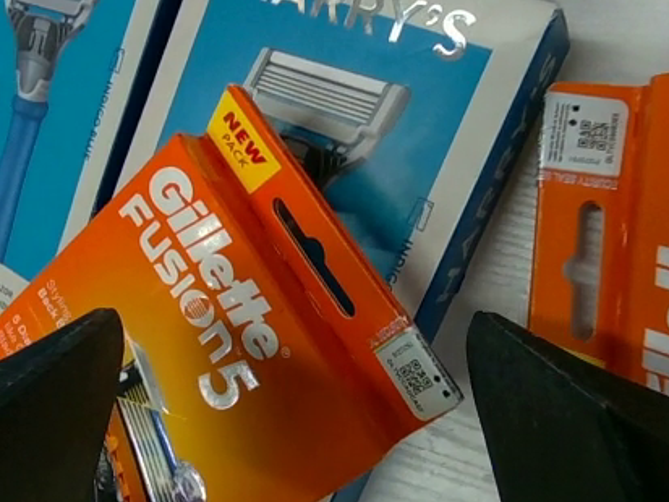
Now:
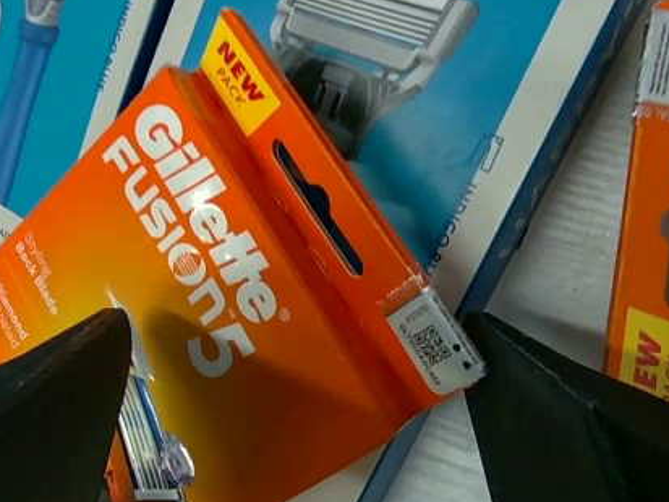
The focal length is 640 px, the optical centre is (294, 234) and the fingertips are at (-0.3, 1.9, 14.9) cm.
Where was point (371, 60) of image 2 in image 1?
[323, 135]
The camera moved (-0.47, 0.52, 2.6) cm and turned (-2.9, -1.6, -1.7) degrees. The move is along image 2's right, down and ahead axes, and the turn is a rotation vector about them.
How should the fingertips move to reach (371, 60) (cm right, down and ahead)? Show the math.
In image 1: (323, 135)
Lens distortion: small
With the camera's turn undone = (323, 135) rotated by (2.9, 1.6, 1.7) degrees = (345, 103)
Disparity in y = 103 - 60 = 43 px
Pixels from centre = 103 - 234 = -131 px
Depth = (focal length * move down - pixels from centre * move ahead) / disparity = (640 * 0.52 - (-131) * 2.6) / 43 = (332.8 - (-340.6)) / 43 = 673.4 / 43 = 15.7 cm
Right of the camera = (x - centre x) * depth / focal length = (371 - 294) * 15.7 / 640 = 1.9 cm
Down from the camera = (y - centre y) * depth / focal length = (60 - 234) * 15.7 / 640 = -4.3 cm
Offset = (right, down, depth) - fingertips = (1.9, -4.3, 15.7) - (-0.3, 1.9, 14.9) = (2.2, -6.2, 0.8) cm
Would the fingertips close on that exact spot? no
